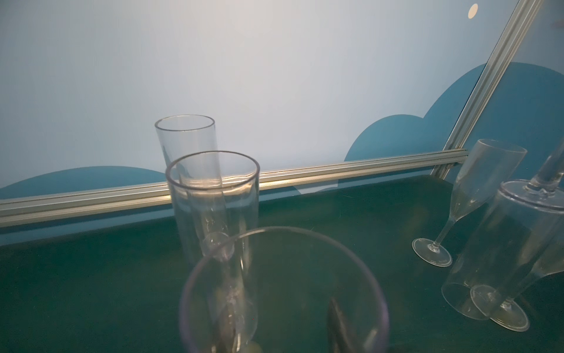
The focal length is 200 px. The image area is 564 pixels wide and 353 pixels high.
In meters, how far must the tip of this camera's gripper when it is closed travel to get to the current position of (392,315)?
0.287

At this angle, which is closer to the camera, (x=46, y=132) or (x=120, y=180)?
(x=46, y=132)

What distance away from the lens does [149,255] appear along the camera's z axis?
0.348 meters

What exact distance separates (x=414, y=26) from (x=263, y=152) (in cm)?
39.5

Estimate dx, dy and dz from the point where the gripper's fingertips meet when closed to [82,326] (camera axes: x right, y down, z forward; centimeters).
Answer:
(-25.2, 10.4, 16.1)

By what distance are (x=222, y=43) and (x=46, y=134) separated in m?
0.291

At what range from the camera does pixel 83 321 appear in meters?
0.260

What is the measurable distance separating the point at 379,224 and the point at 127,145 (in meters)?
0.528

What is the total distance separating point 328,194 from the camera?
54.0 cm

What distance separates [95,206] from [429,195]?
0.785 meters

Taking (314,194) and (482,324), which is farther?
(314,194)

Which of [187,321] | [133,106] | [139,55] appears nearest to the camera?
[187,321]

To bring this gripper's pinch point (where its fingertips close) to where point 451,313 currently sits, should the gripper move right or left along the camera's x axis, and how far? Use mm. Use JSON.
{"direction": "right", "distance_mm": 270}

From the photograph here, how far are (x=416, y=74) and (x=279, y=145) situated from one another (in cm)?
36.9

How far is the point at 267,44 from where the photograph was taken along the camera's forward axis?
0.334 m

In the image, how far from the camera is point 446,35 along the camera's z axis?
0.447 metres

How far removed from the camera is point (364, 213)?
48.5cm

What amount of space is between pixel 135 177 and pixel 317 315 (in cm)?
39.9

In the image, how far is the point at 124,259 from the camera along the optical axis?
33.7cm

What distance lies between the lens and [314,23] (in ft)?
1.124

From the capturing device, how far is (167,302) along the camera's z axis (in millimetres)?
287

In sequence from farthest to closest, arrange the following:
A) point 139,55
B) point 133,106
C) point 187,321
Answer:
point 133,106, point 139,55, point 187,321

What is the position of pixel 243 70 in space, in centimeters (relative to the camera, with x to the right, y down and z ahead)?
(-5.9, -20.4, 34.2)

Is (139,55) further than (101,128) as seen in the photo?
No

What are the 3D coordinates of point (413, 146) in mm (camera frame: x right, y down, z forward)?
(417, -144, 605)

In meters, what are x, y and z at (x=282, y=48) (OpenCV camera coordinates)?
(0.008, -0.242, 0.345)

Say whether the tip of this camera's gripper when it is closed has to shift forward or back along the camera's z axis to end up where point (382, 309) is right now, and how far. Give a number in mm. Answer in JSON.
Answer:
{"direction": "back", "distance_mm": 23}
